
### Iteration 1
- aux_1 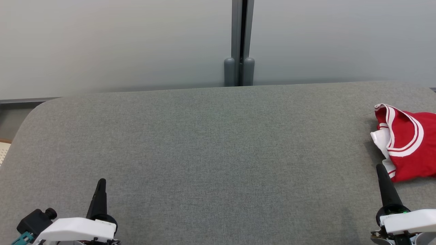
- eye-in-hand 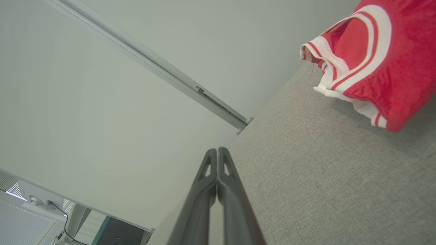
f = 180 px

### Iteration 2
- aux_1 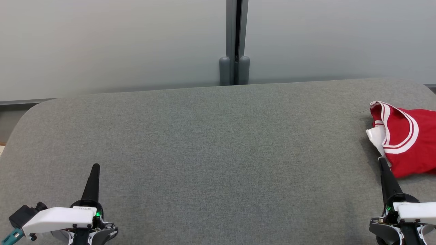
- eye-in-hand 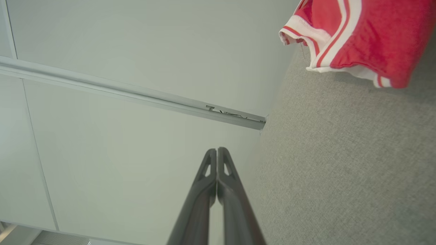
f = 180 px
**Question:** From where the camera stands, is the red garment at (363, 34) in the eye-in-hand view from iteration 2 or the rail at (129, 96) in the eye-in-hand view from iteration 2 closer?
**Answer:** The red garment.

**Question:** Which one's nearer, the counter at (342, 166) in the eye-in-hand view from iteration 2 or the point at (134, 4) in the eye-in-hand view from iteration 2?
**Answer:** The counter at (342, 166) in the eye-in-hand view from iteration 2.

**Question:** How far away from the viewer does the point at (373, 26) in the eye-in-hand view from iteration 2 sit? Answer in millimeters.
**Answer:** 130 mm.

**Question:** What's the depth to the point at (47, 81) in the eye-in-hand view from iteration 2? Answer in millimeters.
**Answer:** 700 mm.

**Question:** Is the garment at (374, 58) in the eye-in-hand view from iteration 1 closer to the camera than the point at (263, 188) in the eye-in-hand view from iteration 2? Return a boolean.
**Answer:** True

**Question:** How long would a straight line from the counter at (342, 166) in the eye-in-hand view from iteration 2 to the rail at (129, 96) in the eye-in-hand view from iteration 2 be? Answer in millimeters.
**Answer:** 765 mm.

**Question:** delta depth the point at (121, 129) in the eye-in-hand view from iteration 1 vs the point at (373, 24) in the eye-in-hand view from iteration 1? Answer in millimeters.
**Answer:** 652 mm.

